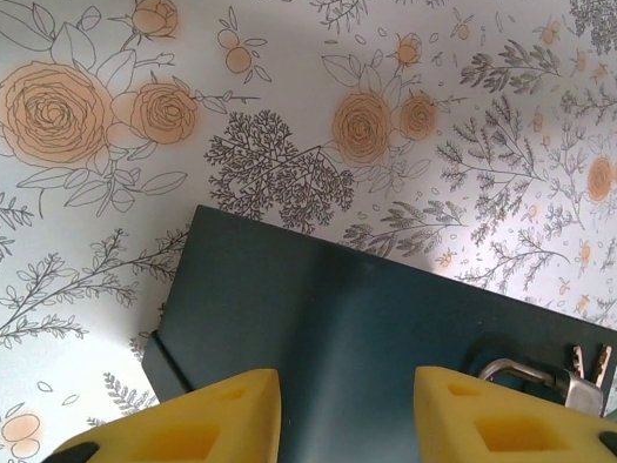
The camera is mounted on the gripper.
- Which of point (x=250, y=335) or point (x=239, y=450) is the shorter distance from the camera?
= point (x=239, y=450)
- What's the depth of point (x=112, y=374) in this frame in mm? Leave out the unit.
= 213
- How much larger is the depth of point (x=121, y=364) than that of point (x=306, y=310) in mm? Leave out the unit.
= 97
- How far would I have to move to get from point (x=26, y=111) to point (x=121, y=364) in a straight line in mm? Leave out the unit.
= 114
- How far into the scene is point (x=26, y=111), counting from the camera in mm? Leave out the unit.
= 180
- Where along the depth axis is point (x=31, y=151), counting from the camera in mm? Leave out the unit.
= 183
